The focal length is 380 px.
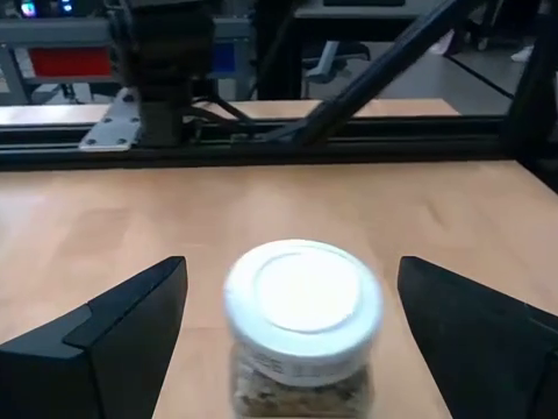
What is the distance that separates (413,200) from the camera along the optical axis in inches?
13.17

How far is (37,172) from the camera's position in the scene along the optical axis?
0.356m

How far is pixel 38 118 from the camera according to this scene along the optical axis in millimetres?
458

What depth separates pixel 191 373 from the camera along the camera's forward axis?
0.645 feet

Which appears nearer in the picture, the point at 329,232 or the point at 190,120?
the point at 329,232

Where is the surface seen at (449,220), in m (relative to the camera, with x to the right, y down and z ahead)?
(0.137, 0.009, 0.312)

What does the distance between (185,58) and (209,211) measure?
13.5cm

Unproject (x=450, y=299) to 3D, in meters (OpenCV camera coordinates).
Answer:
(0.037, 0.020, 0.084)

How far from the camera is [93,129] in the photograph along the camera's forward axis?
38.1 cm

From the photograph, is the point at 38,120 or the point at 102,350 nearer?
the point at 102,350

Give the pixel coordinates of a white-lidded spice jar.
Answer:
[302,296]

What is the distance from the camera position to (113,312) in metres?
0.070

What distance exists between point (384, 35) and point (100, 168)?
0.625m

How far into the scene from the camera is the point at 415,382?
19.8cm

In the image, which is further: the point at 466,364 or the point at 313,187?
the point at 313,187

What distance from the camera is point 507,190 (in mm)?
352

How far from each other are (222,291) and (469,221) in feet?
0.675

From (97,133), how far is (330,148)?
239 millimetres
